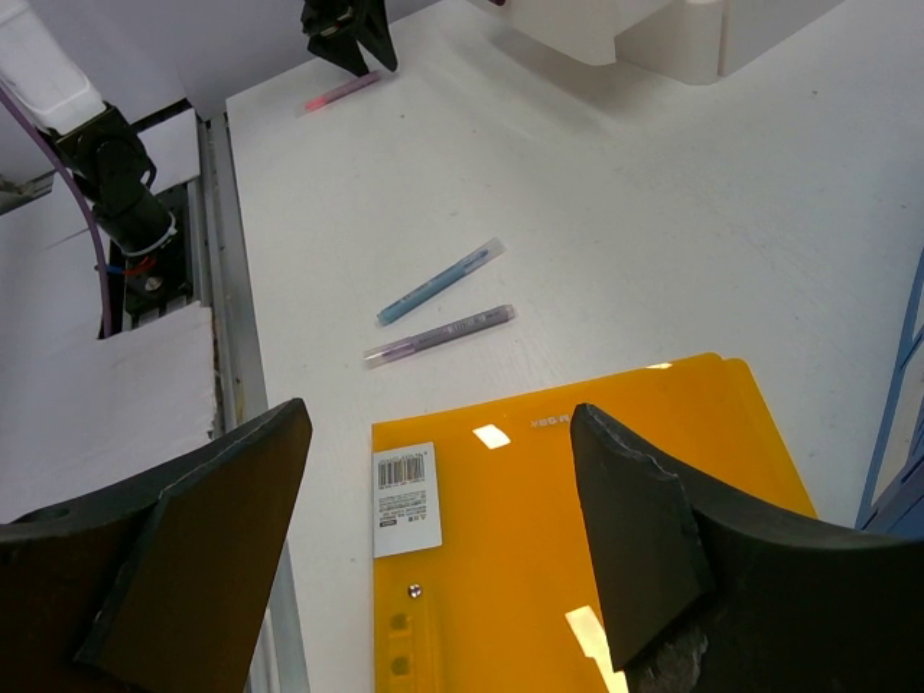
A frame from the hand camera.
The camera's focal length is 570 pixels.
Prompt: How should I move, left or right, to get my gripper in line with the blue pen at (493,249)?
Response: right

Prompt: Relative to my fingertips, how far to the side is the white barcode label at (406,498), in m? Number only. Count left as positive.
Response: 0.029

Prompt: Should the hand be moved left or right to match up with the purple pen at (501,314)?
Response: right

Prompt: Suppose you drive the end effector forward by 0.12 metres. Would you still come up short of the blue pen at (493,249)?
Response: Yes

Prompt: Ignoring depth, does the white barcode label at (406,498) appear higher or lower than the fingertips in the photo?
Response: Lower

